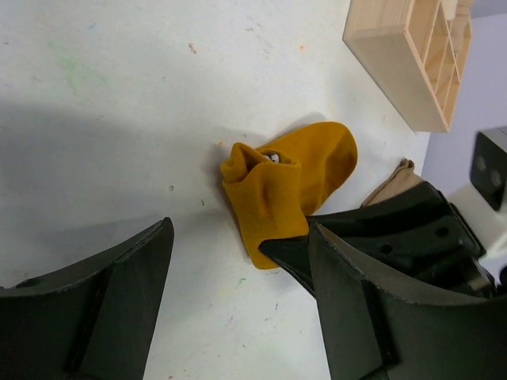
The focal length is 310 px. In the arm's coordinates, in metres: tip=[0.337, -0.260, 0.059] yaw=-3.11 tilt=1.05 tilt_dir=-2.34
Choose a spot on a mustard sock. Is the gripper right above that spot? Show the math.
Mustard sock: at (272, 195)
Spot straight below the gripper: (177, 209)
Error right in the picture ≈ 0.042 m
Error up in the picture ≈ 0.007 m
Picture right, in the arm's axes = (cos(yaw), sin(yaw)) = (cos(-3.11), sin(-3.11)) = (-1.000, -0.032)
Picture up, in the arm's axes = (-sin(yaw), cos(yaw)) = (0.032, -1.000)
Move = error right × picture right + error up × picture up = 0.042 × (-1.000, -0.032) + 0.007 × (0.032, -1.000) = (-0.042, -0.008) m
New position = tip + move = (0.337, -0.260) + (-0.042, -0.008) = (0.295, -0.268) m
Distance to move = √((-0.042)² + (-0.008)²) = 0.043 m
Lined up (within 0.02 m)? 0.043 ≥ 0.02, so no
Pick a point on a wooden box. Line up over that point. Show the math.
Wooden box: at (398, 39)
Spot straight below the gripper: (177, 209)
Error right in the picture ≈ 0.191 m
Error up in the picture ≈ 0.119 m
Picture right, in the arm's axes = (cos(yaw), sin(yaw)) = (cos(-3.11), sin(-3.11)) = (-1.000, -0.032)
Picture up, in the arm's axes = (-sin(yaw), cos(yaw)) = (0.032, -1.000)
Move = error right × picture right + error up × picture up = 0.191 × (-1.000, -0.032) + 0.119 × (0.032, -1.000) = (-0.187, -0.125) m
New position = tip + move = (0.337, -0.260) + (-0.187, -0.125) = (0.150, -0.385) m
Distance to move = √((-0.187)² + (-0.125)²) = 0.225 m
Already lined up (within 0.02 m)? 0.225 ≥ 0.02, so no
